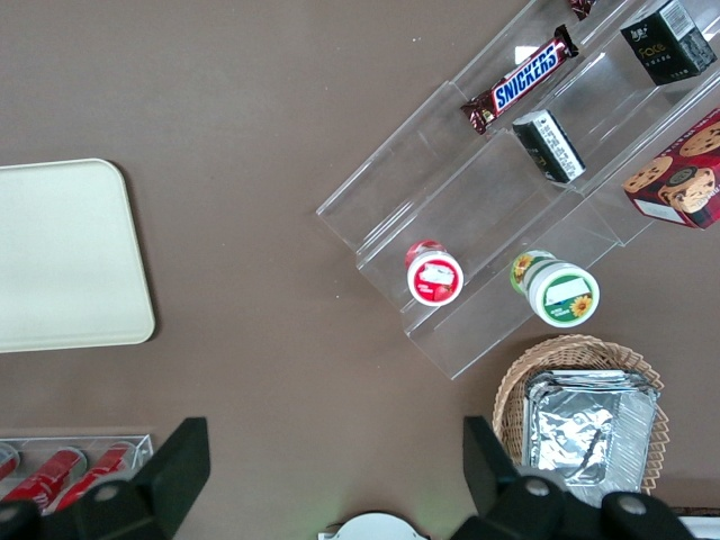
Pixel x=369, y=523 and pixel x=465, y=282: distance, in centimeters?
41.0 cm.
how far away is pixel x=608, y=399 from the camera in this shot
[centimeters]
58.8 cm.
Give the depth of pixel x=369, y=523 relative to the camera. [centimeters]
68.7 cm.
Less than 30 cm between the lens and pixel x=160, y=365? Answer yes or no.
No.
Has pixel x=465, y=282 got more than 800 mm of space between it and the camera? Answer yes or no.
No.
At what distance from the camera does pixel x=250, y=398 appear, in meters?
0.653 m.
